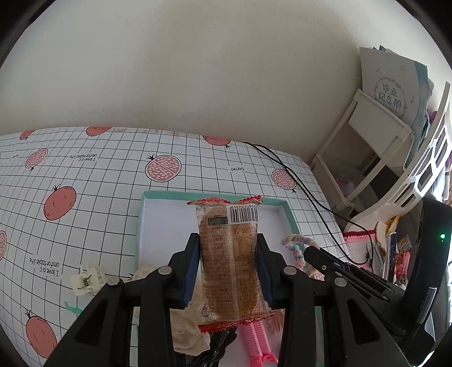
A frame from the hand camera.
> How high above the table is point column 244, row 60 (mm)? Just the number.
187
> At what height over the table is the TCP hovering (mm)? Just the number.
97
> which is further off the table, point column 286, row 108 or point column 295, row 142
point column 286, row 108
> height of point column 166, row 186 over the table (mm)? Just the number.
0
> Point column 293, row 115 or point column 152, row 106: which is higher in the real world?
point column 293, row 115
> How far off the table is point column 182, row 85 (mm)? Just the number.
94
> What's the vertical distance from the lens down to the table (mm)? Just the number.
214
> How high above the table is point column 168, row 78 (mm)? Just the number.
107
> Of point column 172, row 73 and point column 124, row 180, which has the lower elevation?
point column 124, row 180
